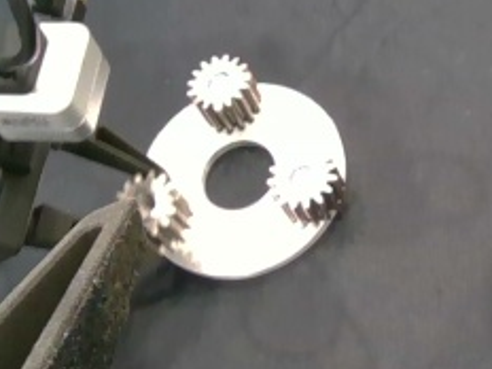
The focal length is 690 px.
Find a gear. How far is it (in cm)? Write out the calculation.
Pixel: (221, 90)
Edge pixels: (201, 63), (251, 121)
Size in the image = √((251 − 201)² + (121 − 63)²) = 77 px
True size ≈ 4.8 cm
Distance = focal length × true size ÷ size in the image = 690 × 4.8 ÷ 77 = 43.0 cm
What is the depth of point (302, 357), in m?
0.402
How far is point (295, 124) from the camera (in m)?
0.446
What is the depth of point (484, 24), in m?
0.460
